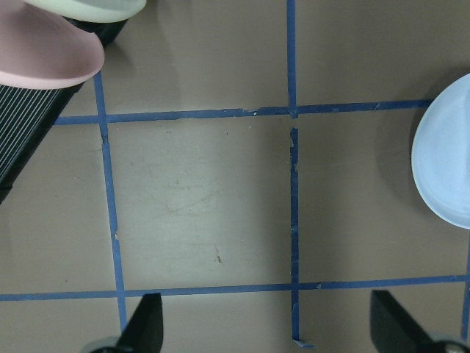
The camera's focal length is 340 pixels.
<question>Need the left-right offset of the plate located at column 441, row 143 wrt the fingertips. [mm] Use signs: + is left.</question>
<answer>-245</answer>
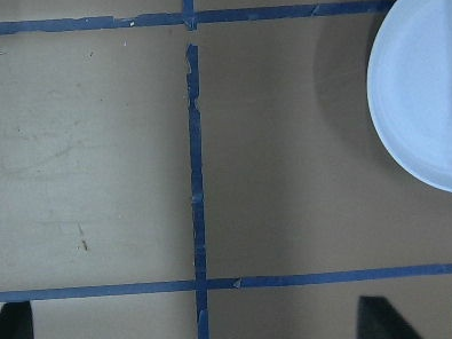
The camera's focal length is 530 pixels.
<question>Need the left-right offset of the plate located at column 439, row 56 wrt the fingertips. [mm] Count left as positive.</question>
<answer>-231</answer>
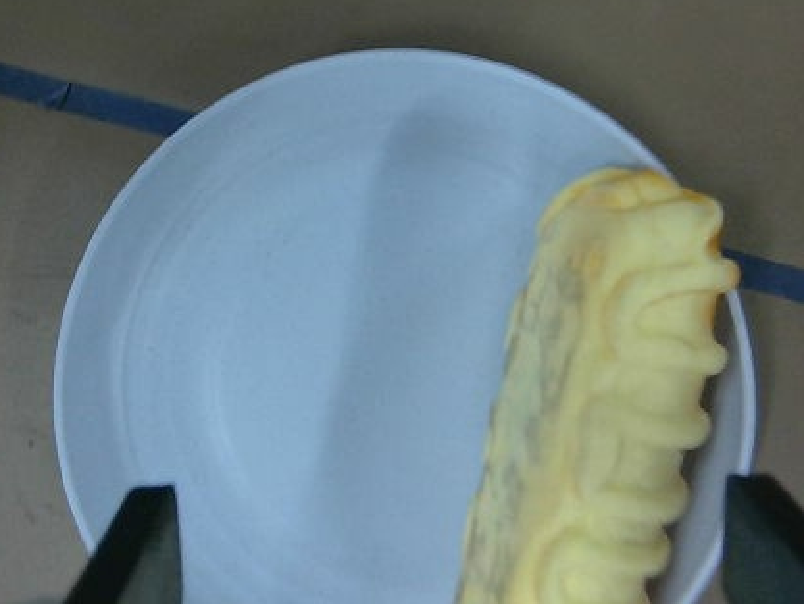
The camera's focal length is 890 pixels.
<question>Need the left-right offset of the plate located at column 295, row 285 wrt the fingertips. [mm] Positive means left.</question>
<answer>+38</answer>
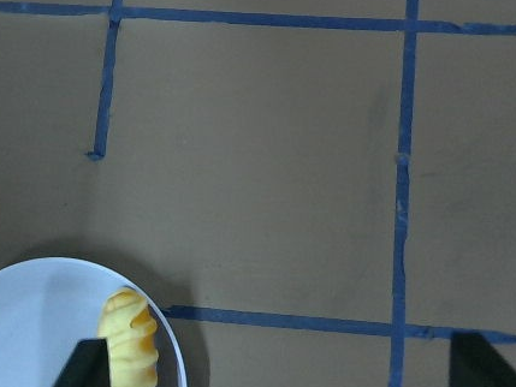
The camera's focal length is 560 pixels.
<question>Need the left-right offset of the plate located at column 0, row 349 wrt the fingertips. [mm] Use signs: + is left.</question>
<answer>+197</answer>
